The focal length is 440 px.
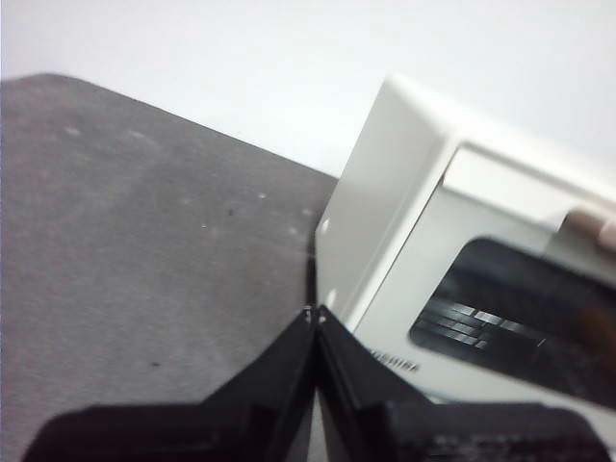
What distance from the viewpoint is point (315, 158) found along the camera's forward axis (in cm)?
74.3

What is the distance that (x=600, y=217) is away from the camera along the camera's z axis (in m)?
0.236

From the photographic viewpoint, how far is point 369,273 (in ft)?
0.884

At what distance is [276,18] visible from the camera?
0.649 meters

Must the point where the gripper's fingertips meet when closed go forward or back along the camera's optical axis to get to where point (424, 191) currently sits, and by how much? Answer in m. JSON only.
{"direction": "forward", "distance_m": 0.118}

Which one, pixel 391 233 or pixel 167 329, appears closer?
pixel 391 233

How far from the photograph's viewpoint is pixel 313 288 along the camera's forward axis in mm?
426

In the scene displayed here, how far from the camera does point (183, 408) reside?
57 mm

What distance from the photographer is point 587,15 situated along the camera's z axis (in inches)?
25.80

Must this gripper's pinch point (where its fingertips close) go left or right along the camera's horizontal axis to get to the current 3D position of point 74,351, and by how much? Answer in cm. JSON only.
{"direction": "left", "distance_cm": 14.5}

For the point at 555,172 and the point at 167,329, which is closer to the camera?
the point at 555,172

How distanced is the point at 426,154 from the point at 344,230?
124 mm

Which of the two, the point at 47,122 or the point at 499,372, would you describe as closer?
the point at 499,372

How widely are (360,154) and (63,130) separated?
1.148 feet

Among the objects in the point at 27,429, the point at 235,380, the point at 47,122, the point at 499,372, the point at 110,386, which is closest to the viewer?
the point at 235,380

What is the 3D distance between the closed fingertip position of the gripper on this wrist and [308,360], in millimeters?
22

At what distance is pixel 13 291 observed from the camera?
0.924 feet

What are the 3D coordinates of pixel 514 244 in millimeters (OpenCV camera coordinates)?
(115, 8, 254)

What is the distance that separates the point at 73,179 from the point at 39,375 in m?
0.238

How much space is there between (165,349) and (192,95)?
1.661ft

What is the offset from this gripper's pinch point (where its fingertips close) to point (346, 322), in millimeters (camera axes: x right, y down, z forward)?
(20, 30, 161)

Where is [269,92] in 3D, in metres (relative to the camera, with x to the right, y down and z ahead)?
(-0.073, -0.220, 0.693)

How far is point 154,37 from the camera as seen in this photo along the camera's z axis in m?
0.654

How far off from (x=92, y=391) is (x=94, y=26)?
0.593m

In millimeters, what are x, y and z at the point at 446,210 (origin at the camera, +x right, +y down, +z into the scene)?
(73, -12, 245)

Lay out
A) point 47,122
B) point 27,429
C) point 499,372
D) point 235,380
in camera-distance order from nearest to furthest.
point 235,380 < point 27,429 < point 499,372 < point 47,122

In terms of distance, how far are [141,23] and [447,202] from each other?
595 mm
